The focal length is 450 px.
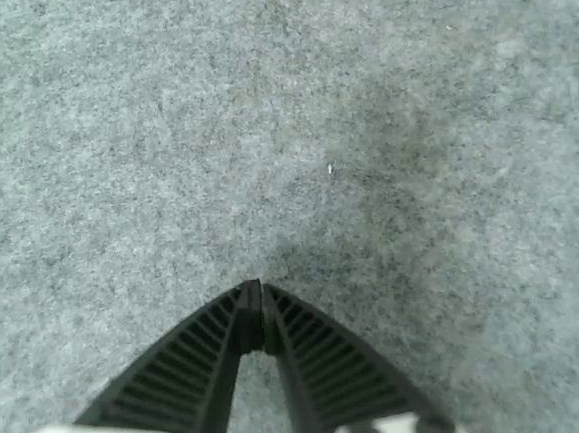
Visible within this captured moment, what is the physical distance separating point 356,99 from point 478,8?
67 mm

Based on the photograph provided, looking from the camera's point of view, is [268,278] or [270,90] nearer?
[268,278]

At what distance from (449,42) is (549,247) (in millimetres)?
90

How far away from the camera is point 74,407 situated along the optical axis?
0.152m

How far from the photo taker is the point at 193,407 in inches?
3.28

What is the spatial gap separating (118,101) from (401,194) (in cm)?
12.0

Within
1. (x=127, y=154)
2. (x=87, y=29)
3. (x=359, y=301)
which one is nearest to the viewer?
(x=359, y=301)

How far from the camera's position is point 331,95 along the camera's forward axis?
18.2cm

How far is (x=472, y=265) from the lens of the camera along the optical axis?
159 millimetres

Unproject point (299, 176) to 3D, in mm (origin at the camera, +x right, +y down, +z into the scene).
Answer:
(4, -15, 172)

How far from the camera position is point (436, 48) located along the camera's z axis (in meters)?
0.185

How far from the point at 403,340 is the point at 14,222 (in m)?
0.150

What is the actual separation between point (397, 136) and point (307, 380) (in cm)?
11.3

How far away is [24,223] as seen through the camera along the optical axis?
6.81 inches

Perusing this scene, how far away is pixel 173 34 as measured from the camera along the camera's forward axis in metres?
0.196

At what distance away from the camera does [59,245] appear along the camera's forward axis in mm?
170

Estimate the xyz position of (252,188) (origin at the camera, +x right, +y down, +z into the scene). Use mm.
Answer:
(-14, -11, 172)

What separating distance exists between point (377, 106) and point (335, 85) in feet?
0.063

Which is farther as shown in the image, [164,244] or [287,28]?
[287,28]

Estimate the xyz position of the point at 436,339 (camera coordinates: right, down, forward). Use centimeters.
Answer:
(4.9, 4.1, 15.2)

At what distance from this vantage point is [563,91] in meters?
0.176

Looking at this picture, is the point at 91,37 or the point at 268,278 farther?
the point at 91,37

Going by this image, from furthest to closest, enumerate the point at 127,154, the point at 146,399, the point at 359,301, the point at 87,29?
the point at 87,29
the point at 127,154
the point at 359,301
the point at 146,399
